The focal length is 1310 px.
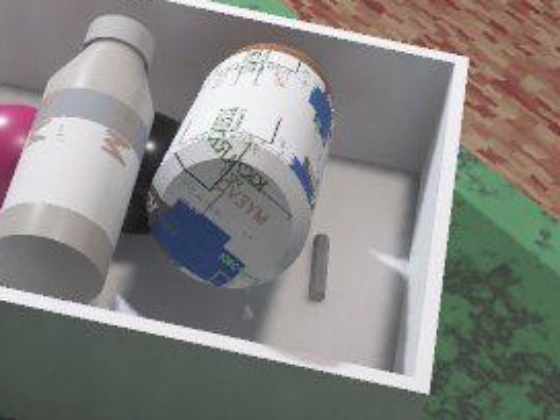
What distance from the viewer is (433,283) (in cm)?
51.2

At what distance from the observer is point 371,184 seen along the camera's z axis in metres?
0.651

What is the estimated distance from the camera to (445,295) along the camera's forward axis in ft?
2.001

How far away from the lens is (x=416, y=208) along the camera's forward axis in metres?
0.642

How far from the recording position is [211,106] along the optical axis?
52.4cm

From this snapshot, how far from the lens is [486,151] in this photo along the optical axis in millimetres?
1815

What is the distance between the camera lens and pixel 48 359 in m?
0.498

